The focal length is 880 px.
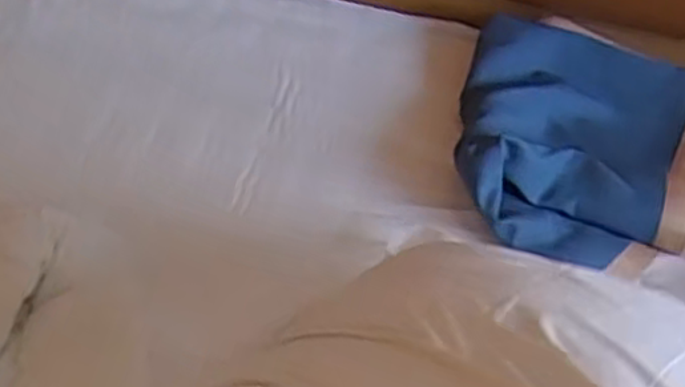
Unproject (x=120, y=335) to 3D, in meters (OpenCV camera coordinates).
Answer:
(-0.225, 0.144, 0.888)

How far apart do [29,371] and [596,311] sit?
1.801 feet

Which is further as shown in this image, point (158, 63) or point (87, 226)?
point (158, 63)

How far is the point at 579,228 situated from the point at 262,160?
37.0 cm

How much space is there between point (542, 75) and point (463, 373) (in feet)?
1.967

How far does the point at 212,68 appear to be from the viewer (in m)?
1.131

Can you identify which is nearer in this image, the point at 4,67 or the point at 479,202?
the point at 479,202

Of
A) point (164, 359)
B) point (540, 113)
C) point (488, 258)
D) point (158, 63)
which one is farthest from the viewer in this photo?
point (158, 63)

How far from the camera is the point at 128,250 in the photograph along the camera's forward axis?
90.6 cm

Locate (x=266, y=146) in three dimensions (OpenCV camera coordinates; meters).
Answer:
(-0.091, -0.056, 1.061)

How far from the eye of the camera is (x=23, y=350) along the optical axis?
859mm

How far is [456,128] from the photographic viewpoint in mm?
1094

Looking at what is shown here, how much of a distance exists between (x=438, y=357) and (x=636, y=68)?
63.1 cm

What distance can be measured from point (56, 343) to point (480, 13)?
650mm

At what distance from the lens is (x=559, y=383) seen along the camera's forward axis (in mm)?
520

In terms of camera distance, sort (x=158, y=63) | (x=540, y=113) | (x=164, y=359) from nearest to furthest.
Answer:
(x=164, y=359)
(x=540, y=113)
(x=158, y=63)

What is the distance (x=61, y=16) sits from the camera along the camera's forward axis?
1167 millimetres

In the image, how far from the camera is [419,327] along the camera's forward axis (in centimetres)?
57.0

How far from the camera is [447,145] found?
1092mm

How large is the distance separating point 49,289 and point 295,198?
0.278 meters

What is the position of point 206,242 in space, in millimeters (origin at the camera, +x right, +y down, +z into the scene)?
(-142, 52, 920)

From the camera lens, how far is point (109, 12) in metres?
1.157

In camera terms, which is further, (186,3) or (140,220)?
(186,3)
